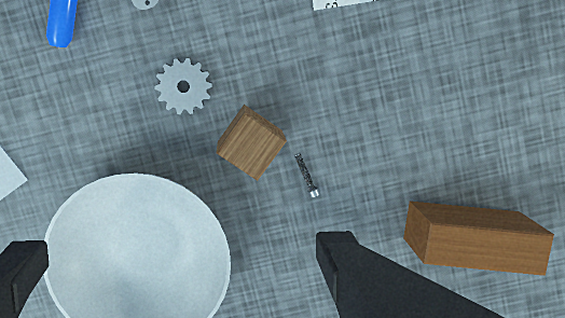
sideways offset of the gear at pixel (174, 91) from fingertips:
left by 2.6 centimetres
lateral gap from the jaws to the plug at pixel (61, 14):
left by 11.2 centimetres
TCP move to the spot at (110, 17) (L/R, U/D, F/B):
left by 7.8 centimetres, up by 5.5 centimetres, forward by 28.6 centimetres
